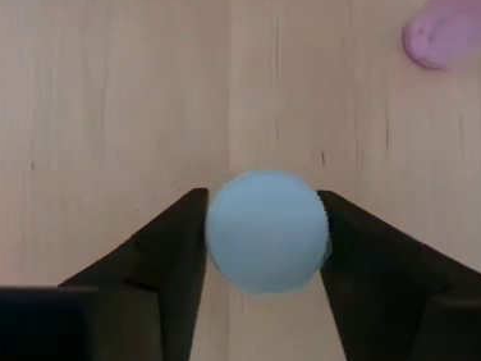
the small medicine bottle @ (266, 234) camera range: 83 mm
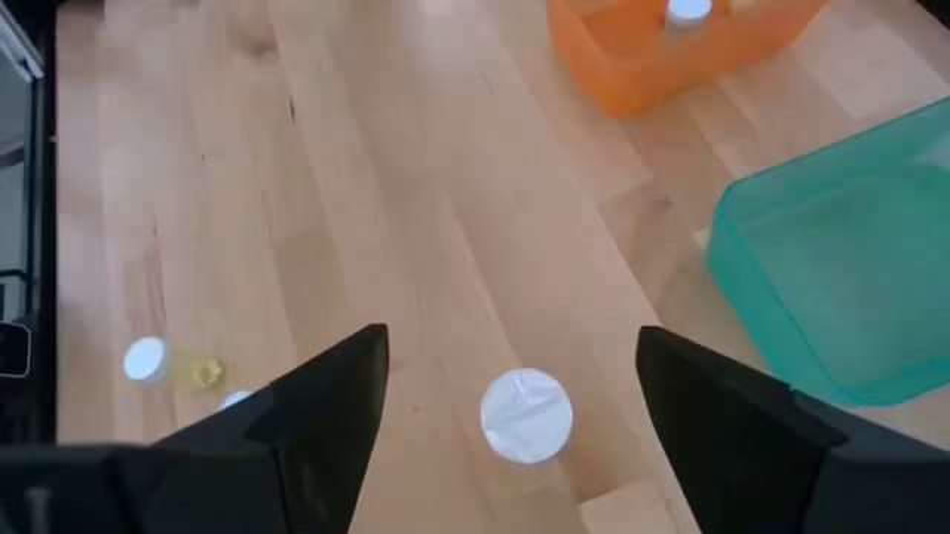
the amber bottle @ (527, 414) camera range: 237 mm
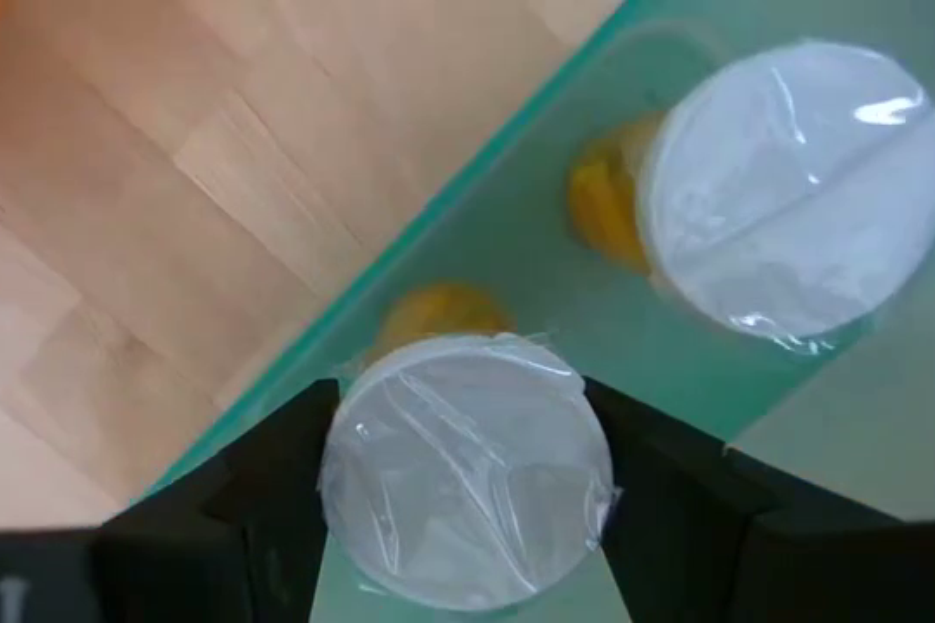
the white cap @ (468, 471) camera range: 84 mm
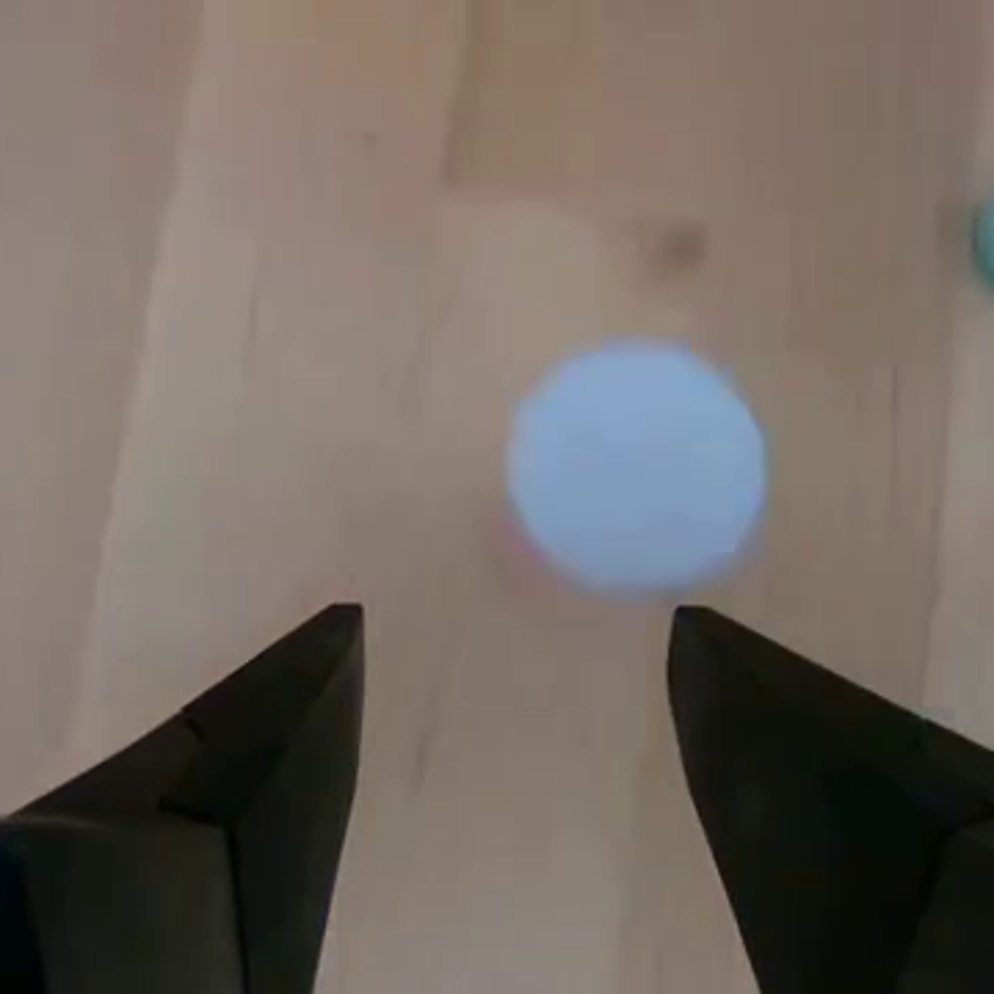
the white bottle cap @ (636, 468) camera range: 147 mm
